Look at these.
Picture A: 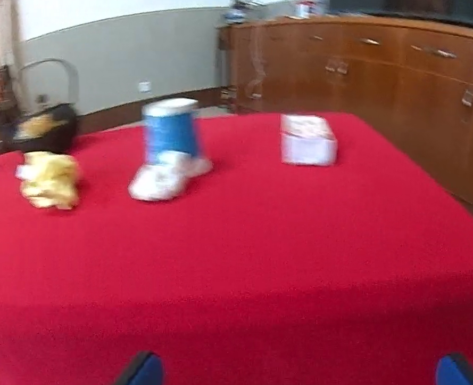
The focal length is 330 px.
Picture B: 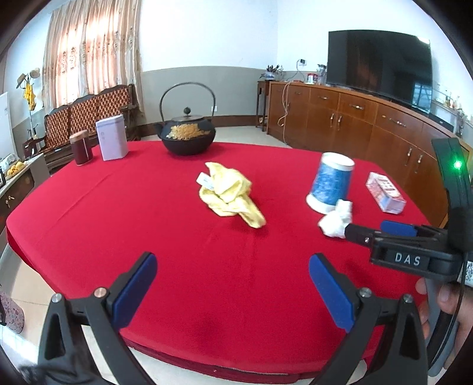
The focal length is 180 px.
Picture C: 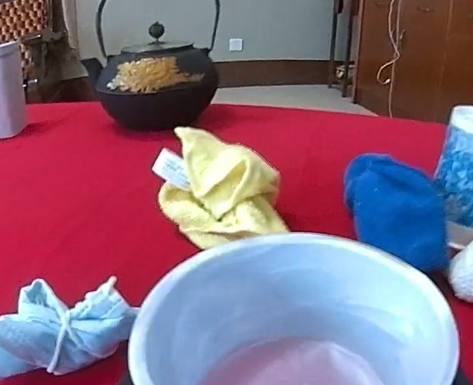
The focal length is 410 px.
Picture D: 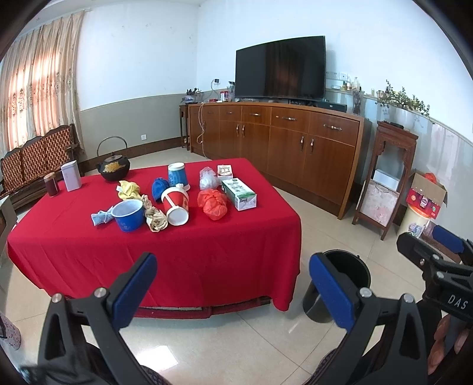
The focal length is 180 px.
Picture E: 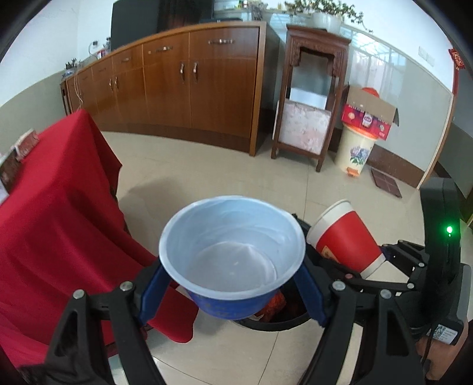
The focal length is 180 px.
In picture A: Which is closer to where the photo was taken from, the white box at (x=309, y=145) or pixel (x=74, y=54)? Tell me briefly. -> Closer: the white box at (x=309, y=145)
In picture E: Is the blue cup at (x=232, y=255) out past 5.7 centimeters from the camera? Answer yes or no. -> yes
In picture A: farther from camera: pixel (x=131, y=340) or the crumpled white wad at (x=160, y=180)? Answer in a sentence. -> The crumpled white wad at (x=160, y=180) is further.
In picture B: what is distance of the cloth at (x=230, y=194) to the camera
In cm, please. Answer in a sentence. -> It's 24.3 centimeters away.
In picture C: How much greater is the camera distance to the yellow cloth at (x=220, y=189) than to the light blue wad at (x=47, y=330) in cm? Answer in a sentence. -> It's 8.6 centimeters farther away.
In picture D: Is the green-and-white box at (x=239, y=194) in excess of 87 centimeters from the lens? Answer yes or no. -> no
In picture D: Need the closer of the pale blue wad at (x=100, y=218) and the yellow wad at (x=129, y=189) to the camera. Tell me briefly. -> The pale blue wad, it seems.
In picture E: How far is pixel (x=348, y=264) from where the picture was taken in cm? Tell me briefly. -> Looks like 14.0 centimeters.
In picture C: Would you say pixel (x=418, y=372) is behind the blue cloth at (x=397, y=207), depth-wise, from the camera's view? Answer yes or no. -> no
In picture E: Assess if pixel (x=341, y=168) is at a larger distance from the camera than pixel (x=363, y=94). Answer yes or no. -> yes
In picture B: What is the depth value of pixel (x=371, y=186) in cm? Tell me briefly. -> Looks like 31.8 centimeters.
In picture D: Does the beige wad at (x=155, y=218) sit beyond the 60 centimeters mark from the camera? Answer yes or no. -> no
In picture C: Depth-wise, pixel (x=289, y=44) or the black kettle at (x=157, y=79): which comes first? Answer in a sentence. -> The black kettle at (x=157, y=79) is closer.
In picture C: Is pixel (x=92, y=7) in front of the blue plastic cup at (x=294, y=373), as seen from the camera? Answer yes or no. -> no
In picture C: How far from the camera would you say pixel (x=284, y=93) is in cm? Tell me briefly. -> About 256.1 centimeters.
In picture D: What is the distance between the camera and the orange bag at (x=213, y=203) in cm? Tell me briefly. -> About 42.9 centimeters from the camera.
